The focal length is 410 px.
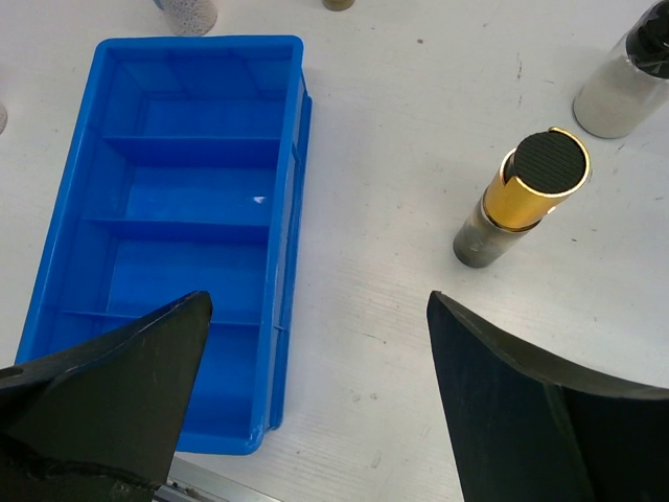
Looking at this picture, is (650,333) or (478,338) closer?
(478,338)

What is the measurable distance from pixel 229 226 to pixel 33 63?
36.9cm

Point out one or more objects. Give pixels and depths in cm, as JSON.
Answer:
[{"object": "blue tray", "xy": [283, 209], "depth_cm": 32.5}, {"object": "whitish black-capped bottle", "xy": [626, 78], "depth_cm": 34.1}, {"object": "gold-collared black-capped bottle", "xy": [522, 199], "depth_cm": 23.3}]

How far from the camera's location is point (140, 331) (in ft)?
0.34

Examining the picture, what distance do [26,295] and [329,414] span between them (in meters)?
0.33

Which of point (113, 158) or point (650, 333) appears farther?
point (113, 158)

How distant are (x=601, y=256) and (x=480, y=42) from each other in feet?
0.85

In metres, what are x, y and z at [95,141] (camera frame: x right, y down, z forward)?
(-0.221, -0.107, 0.374)

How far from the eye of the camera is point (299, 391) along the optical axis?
0.37 meters

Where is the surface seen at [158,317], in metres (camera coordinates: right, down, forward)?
(-0.050, 0.017, 0.116)

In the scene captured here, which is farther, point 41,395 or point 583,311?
point 583,311

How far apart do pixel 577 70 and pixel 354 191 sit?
26.9 cm

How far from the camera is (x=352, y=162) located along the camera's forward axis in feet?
1.38

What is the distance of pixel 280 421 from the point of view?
0.36 m

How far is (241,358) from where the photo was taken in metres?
0.38

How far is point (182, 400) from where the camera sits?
0.414 ft

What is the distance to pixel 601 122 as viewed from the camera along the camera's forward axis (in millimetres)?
387

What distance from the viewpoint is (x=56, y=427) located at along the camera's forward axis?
70 mm
